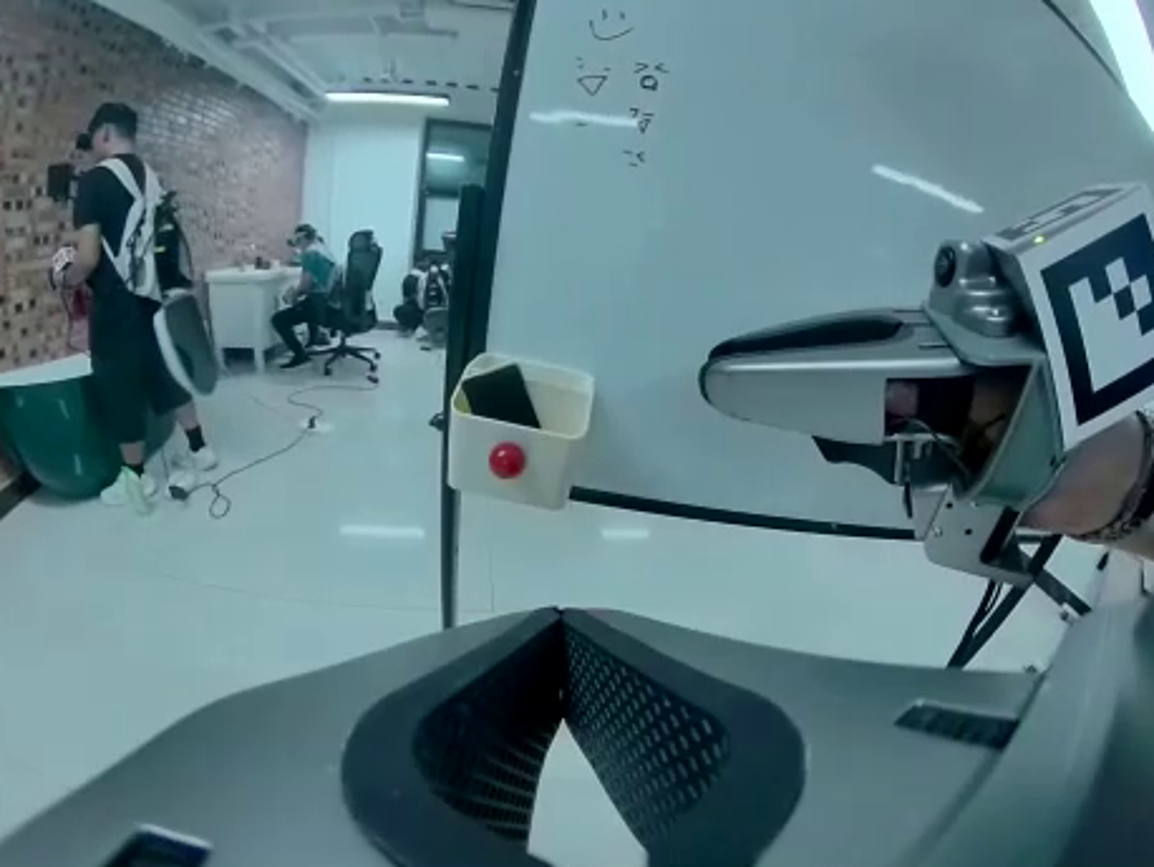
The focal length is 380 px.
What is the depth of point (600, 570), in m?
1.44
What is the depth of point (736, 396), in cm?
15.6
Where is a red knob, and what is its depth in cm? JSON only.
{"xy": [505, 459], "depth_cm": 30.5}
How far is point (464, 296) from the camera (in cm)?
36.5
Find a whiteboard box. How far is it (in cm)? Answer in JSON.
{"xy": [560, 391], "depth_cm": 39.0}
